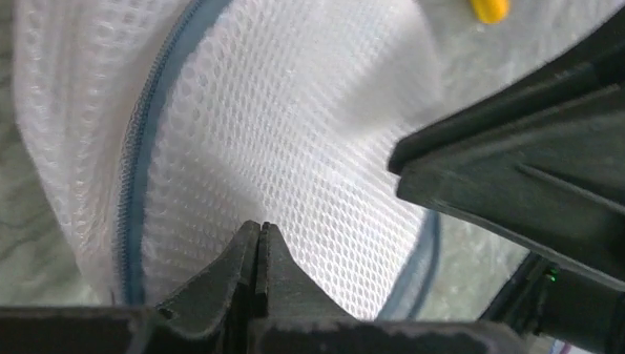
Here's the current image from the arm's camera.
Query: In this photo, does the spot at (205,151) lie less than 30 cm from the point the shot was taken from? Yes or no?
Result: yes
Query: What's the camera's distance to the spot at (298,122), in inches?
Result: Around 6.1 in.
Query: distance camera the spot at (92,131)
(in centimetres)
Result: Roughly 11.5 cm.
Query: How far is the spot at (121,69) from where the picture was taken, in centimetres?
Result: Depth: 11.5 cm.
